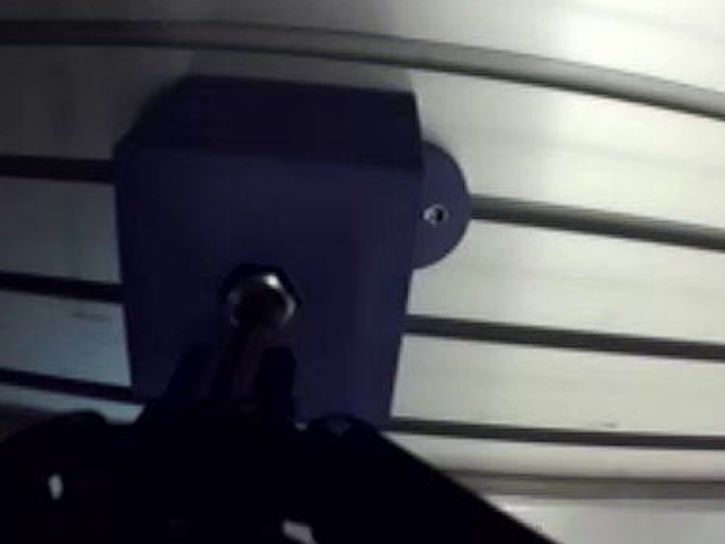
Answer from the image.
How much distance lies between the surface at 151,138 and the surface at 16,93, point to point? Use centimetres. Number only.
=> 9.5
The surface at 76,104 — depth? Use centimetres. Number only.
=> 22.9
depth from camera for the surface at 614,473
Use centimetres. Number only.
=> 30.7
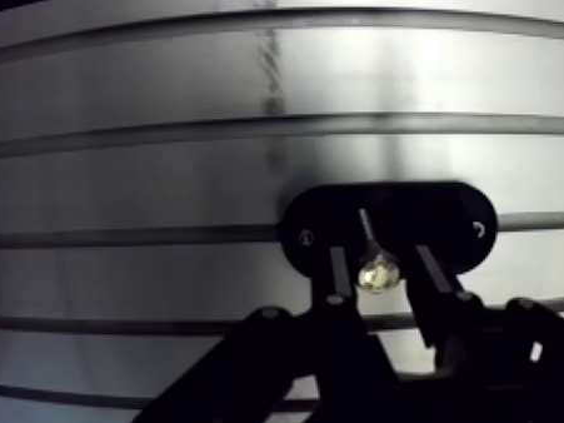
How much distance lies between the surface at 528,103 and the surface at 497,143, point to point? Use centimetres. Number only.
=> 2.7
The surface at 563,107 — depth? Use centimetres. Number only.
=> 21.0
depth from camera for the surface at 84,66
Use centimetres. Number only.
=> 21.2
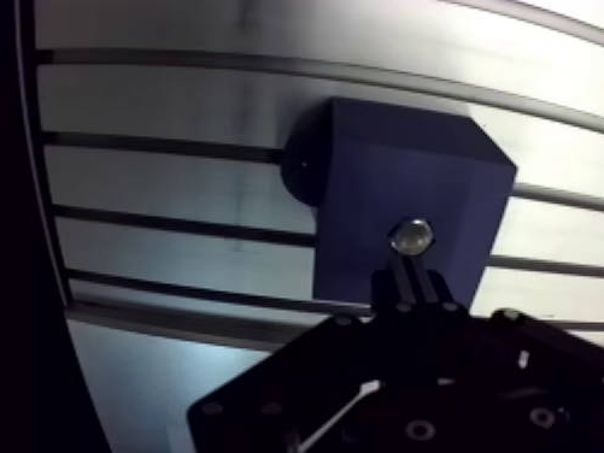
How much distance lies between the surface at 116,46 and the surface at 282,53, point to point? Use centimetres. Number only.
=> 9.0
The surface at 321,63 — depth? Use centimetres. Number only.
=> 22.7
depth from camera for the surface at 282,53
Use centimetres. Number only.
=> 21.9
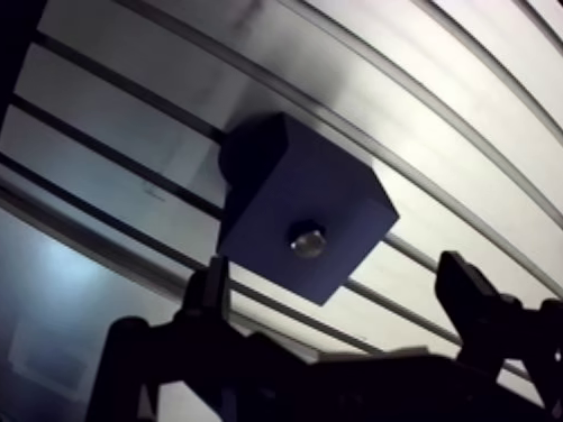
How much distance lies between the surface at 200,107 and the surface at 496,200, point to point? Use centimetres. Number only.
=> 23.2
The surface at 489,254 — depth? Use centimetres. Number only.
=> 33.3
depth from camera for the surface at 496,200
Use centimetres. Number only.
=> 31.0
